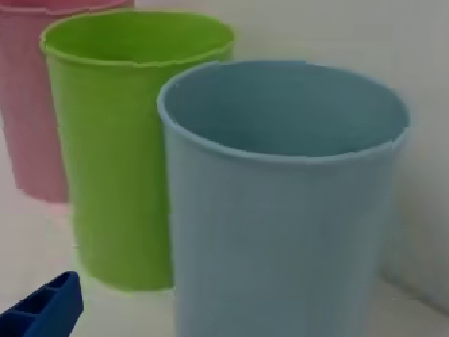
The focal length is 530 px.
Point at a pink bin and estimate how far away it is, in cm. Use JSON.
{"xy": [12, 23], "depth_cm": 51.0}
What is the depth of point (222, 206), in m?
0.30
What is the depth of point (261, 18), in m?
0.54
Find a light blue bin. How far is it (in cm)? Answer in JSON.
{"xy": [280, 206], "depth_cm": 29.2}
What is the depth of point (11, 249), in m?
0.53
